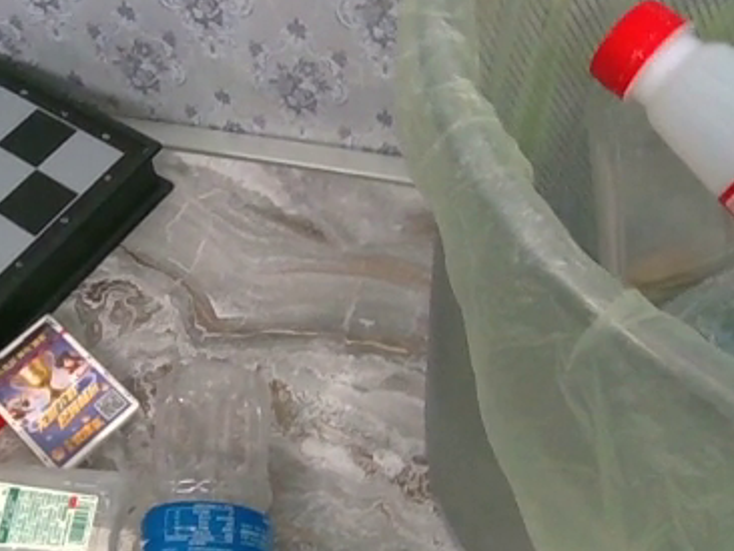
Question: Would the card have to shift to the right or to the left to be centred horizontally in the shot?
Answer: right

Question: which direction in depth does the bin located at (554, 375) travel to get to the blue-labelled bottle: farther from the camera or closer to it?
Answer: farther

Question: The card is where the bin located at (554, 375) has to end up. Which way does it move, left or right?
Answer: left

Question: is the card less than 4 cm across
Yes or no?
Answer: no

Question: left or right: which way does the blue-labelled bottle go to reach the bin located at (554, 375)?
Answer: right

Question: When the bin located at (554, 375) is moved over to the card, does it end up farther from the camera or closer to it?
Answer: farther

